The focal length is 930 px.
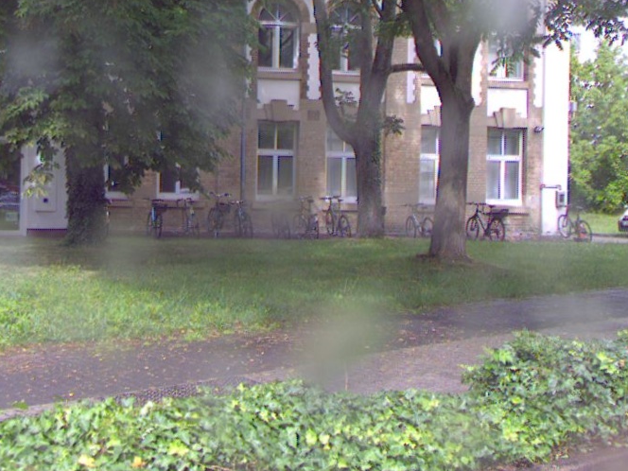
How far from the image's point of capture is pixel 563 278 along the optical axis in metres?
13.8

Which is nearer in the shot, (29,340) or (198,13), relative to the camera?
(29,340)

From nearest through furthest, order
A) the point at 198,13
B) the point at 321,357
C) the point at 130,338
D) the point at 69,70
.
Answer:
1. the point at 321,357
2. the point at 130,338
3. the point at 69,70
4. the point at 198,13

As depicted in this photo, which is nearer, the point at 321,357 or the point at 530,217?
the point at 321,357

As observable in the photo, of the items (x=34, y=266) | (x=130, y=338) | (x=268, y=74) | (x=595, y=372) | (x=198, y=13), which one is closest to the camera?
(x=595, y=372)

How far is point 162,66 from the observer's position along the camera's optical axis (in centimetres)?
1326

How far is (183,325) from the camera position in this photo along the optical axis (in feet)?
28.9

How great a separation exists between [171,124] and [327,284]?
13.0 ft

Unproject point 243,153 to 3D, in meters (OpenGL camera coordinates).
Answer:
(-2.07, 2.26, -27.01)

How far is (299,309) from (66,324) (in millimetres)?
2689

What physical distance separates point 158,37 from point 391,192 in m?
15.5

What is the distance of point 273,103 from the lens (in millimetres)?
27123

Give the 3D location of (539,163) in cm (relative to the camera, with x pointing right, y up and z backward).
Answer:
(663, 215, -2982)

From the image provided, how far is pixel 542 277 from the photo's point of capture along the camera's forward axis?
1381 centimetres

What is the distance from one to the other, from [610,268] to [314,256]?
15.8 ft

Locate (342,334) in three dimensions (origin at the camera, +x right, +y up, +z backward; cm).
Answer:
(23, -86, -878)

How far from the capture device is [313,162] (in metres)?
27.7

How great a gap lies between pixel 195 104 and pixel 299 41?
533 inches

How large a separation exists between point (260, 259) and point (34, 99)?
177 inches

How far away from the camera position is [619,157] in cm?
4521

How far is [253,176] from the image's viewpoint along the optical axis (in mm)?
31116

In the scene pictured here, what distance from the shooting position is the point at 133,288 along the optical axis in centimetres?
1090

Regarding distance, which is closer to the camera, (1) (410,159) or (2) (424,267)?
(2) (424,267)
